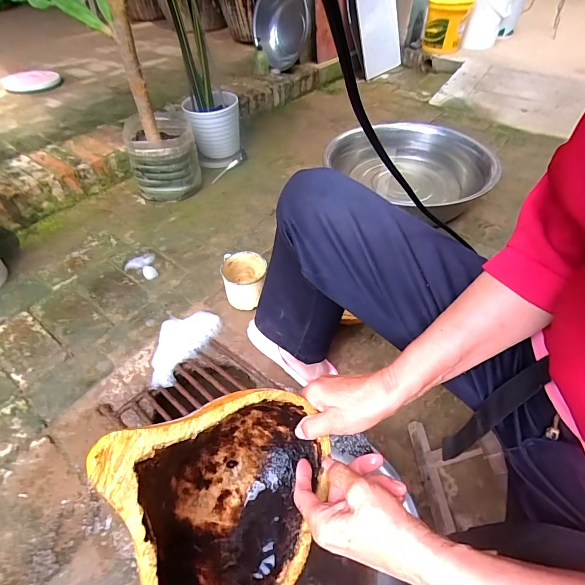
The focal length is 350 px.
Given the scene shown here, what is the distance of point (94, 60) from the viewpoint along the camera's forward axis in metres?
1.84

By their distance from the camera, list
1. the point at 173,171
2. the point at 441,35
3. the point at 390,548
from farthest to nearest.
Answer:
1. the point at 441,35
2. the point at 173,171
3. the point at 390,548

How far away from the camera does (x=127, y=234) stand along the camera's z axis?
1.08 metres

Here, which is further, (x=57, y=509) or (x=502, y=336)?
(x=57, y=509)

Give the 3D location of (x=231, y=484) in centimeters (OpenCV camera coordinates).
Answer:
(-6.9, 22.0, 39.7)

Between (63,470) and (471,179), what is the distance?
4.191 ft

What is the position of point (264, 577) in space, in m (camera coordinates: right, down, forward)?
(-0.028, 0.283, 0.344)

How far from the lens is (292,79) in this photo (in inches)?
67.37

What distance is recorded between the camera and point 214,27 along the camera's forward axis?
2254 mm

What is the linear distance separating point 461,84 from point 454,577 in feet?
6.90

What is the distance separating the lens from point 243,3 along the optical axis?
6.558ft

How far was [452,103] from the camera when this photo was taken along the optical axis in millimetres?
1649

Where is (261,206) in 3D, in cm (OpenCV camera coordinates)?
(-10.8, -29.6, 119.3)

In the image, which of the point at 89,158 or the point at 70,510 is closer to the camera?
the point at 70,510

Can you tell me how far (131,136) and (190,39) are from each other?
111.4cm

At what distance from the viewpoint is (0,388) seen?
74.2 cm

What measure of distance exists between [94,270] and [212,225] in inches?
14.26

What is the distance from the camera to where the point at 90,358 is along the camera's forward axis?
79.4 cm

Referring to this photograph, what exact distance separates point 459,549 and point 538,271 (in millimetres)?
237

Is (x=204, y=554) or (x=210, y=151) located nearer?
(x=204, y=554)

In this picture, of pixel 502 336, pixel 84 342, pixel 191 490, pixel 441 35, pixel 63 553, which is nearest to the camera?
pixel 502 336

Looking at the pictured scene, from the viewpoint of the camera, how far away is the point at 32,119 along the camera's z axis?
4.314 feet

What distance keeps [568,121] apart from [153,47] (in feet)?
7.35
